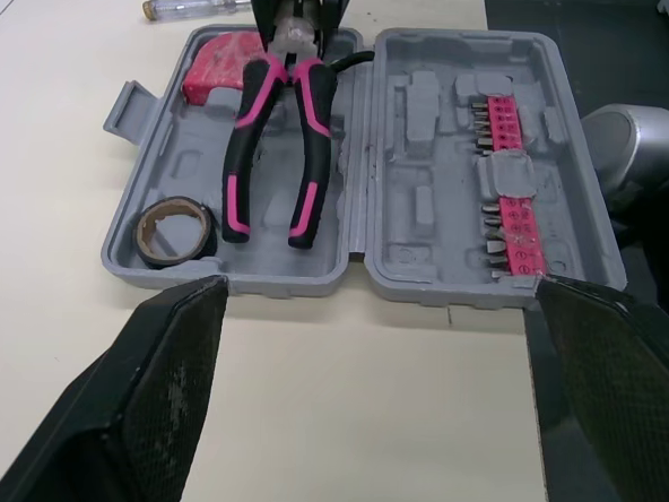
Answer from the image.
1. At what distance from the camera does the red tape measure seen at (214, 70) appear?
It's about 0.282 m away.
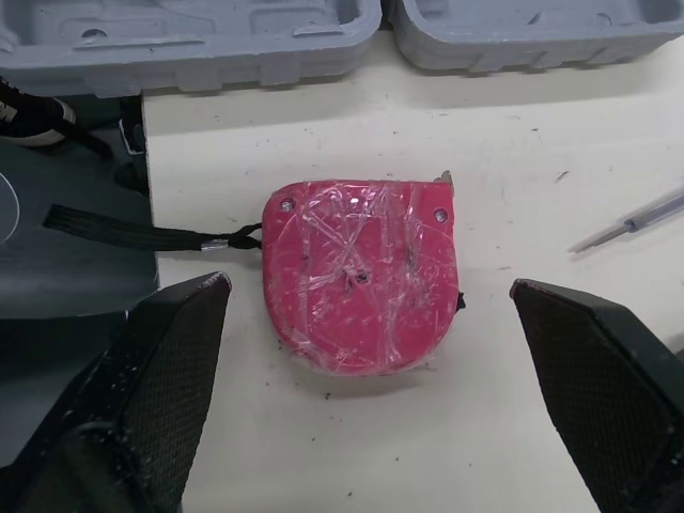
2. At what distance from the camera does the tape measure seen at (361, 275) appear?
It's about 0.115 m away.
